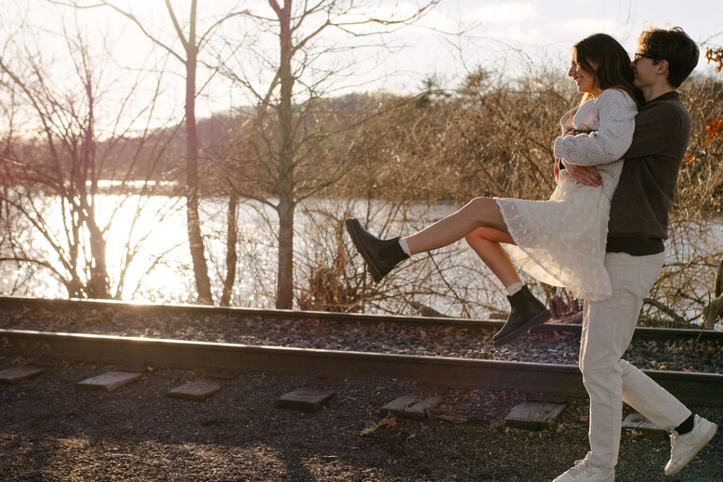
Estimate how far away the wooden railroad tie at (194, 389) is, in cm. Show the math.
Edges: (170, 389), (220, 389)
Real size ≈ 32.5 cm
Size in pixels = 220 − 170 = 50 px
Focal length ≈ 790 px
Depth = focal length × real size / size in pixels = 790 × 32.5 / 50 = 513.5 cm
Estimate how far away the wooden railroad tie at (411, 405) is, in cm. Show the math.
Edges: (380, 412), (442, 397)
Real size ≈ 37.5 cm
Size in pixels = √((442 − 380)² + (412 − 397)²) = 64 px
Depth = focal length × real size / size in pixels = 790 × 37.5 / 64 = 462.9 cm
